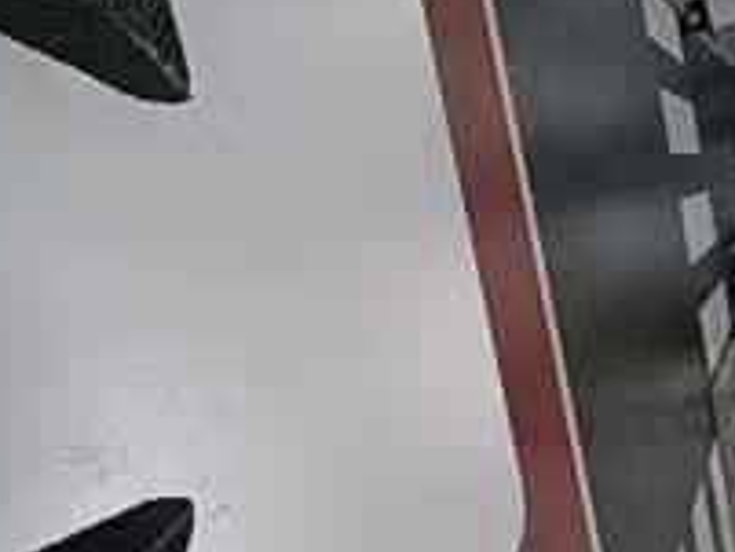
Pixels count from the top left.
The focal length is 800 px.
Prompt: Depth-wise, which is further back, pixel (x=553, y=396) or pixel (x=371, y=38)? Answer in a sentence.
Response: Ranking pixel (x=553, y=396) and pixel (x=371, y=38) by depth, the farther comes out as pixel (x=553, y=396).

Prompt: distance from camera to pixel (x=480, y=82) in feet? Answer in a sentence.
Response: The camera sees pixel (x=480, y=82) at a depth of 10.0 feet.

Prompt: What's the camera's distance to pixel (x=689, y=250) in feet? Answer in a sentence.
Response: The range from the camera to pixel (x=689, y=250) is 21.2 feet.

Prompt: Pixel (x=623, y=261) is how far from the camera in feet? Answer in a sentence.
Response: In this image, the depth of pixel (x=623, y=261) is roughly 14.6 feet.

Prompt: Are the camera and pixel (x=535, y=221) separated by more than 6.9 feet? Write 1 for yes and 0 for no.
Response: 1

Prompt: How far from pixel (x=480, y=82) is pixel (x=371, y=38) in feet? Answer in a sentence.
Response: A string stretched from pixel (x=371, y=38) to pixel (x=480, y=82) would measure 8.9 feet.

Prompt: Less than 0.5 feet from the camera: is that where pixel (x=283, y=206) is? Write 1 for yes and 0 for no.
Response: 0

